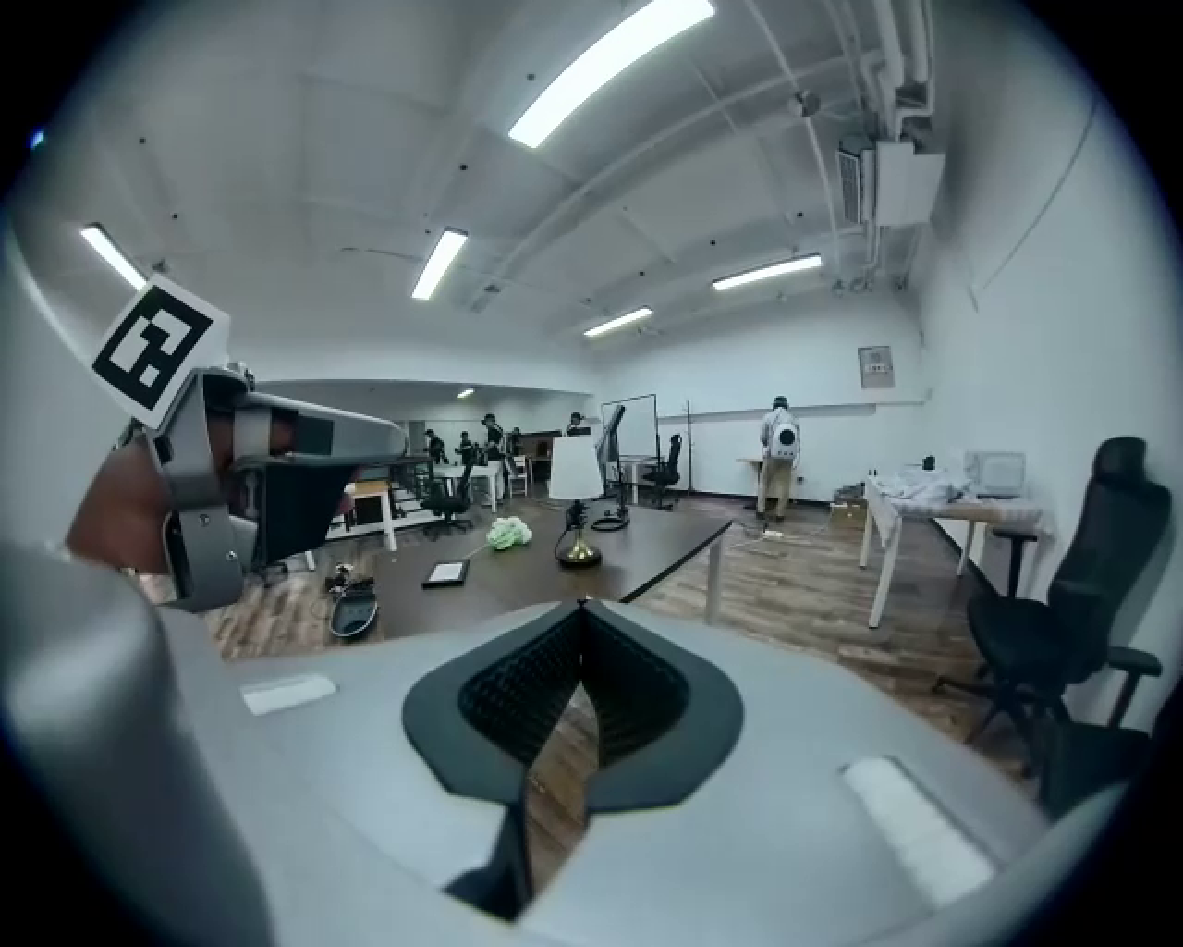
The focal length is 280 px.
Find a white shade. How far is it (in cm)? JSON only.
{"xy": [573, 461], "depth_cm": 73.2}
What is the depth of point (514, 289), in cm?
345.6
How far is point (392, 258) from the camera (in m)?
2.36
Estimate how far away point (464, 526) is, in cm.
340.9
